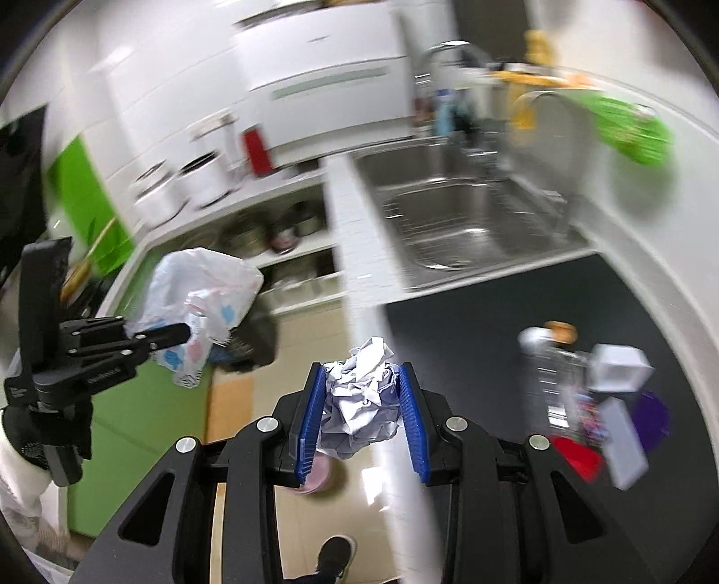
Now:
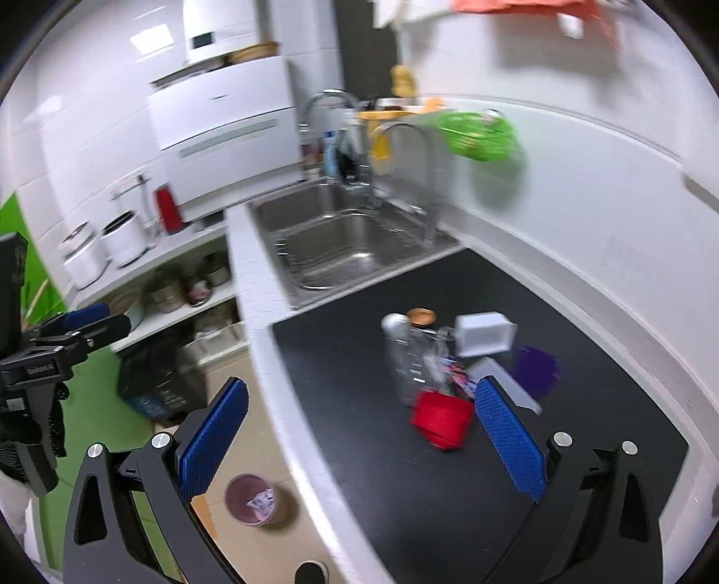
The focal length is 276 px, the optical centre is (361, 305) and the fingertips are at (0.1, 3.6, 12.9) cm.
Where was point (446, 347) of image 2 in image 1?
[581, 376]
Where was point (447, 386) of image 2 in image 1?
[579, 425]
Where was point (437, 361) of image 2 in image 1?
[574, 395]
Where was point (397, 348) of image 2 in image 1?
[531, 368]
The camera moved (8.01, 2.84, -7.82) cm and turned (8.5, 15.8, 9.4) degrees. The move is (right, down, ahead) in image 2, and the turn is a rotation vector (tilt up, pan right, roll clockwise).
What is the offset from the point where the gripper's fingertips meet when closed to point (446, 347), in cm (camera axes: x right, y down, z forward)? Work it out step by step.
In image 1: (581, 376)
Lens distortion: too large to triangulate
Depth by eye: about 36.9 cm
Right of the camera: about 11.9 cm
Down from the camera: about 5.9 cm
Offset = (right, down, depth) - fingertips = (11.9, 5.9, 36.9) - (0.1, 3.6, 12.9) = (11.8, 2.3, 24.0) cm
Between the fingers? no
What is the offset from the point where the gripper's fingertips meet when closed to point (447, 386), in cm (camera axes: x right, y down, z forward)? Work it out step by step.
In image 1: (579, 425)
Lens distortion: too large to triangulate
Depth by eye: about 30.9 cm
Right of the camera: about 10.3 cm
Down from the camera: about 9.6 cm
Offset = (right, down, depth) - fingertips = (10.3, 9.6, 30.9) - (0.1, 3.6, 12.9) = (10.2, 6.0, 18.0) cm
Between the fingers? no
